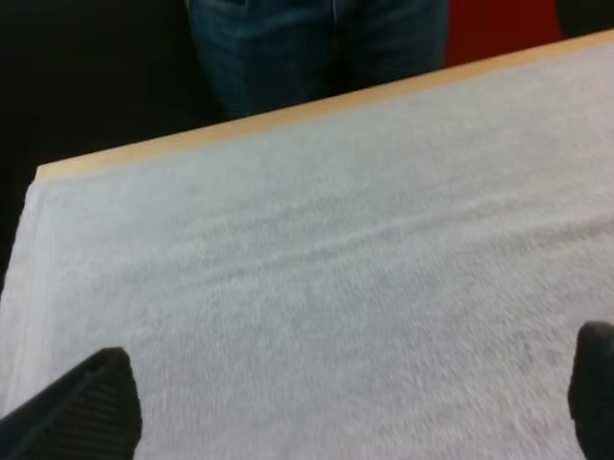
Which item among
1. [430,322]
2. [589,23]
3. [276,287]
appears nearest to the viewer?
[430,322]

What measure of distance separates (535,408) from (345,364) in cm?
13.4

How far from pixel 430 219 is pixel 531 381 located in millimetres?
195

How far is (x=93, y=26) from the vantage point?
36.76 inches

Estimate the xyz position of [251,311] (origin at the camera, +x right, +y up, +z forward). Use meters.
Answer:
(-0.057, -0.061, 0.499)

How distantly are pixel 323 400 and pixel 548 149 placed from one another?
1.195 feet

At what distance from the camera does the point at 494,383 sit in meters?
0.405

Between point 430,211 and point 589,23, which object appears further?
point 589,23

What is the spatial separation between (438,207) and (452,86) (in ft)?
0.803

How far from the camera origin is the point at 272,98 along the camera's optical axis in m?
0.785

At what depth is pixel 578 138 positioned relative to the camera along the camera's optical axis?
610mm

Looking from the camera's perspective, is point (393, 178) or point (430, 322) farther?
point (393, 178)

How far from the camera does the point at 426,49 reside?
82.8cm

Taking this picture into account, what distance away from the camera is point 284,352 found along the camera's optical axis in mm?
458

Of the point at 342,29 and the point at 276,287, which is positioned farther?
the point at 342,29

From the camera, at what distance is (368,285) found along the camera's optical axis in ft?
1.641

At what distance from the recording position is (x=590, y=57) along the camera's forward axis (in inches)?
28.82

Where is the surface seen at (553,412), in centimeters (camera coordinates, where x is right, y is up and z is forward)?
(15.1, -11.2, 38.1)

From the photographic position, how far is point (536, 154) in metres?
0.602

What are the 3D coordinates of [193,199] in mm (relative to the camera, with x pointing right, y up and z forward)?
(-138, 45, 644)

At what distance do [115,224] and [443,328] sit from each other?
14.67 inches

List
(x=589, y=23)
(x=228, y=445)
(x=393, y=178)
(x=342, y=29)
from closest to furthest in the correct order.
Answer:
1. (x=228, y=445)
2. (x=393, y=178)
3. (x=342, y=29)
4. (x=589, y=23)

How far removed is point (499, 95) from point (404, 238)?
0.275m
